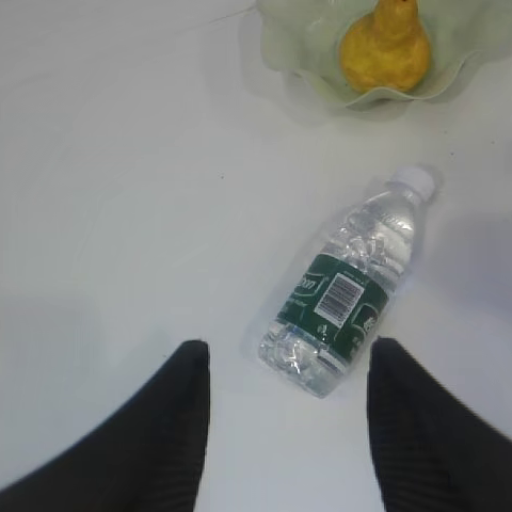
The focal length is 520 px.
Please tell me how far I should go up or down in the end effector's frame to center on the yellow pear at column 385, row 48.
64 millimetres up.
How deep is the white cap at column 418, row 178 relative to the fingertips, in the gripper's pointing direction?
273 millimetres.
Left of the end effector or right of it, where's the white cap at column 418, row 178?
Right.
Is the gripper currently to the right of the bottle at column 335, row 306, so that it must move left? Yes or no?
No.
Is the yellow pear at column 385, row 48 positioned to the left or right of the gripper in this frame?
Right.
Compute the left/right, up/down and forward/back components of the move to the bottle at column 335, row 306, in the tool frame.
34 millimetres right, then 91 millimetres down, then 201 millimetres forward.
